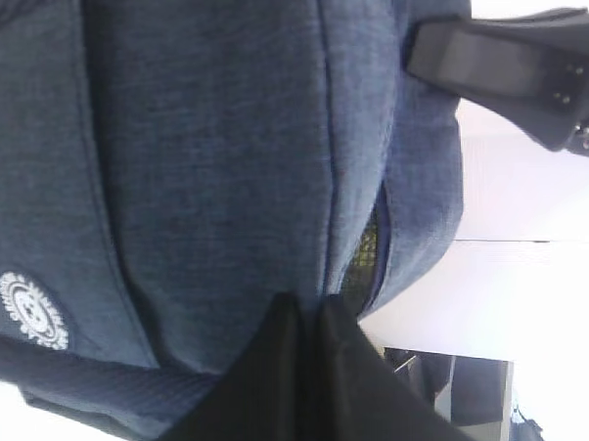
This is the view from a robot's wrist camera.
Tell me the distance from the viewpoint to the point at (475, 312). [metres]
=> 1.483 m from the camera.
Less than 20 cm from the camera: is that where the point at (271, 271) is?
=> Yes.
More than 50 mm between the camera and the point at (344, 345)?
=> Yes.
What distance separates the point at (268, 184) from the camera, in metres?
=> Somewhere near 0.114 m.
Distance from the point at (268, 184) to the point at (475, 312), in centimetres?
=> Roughly 150.7 cm.
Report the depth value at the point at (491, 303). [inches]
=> Somewhere near 56.8 in.
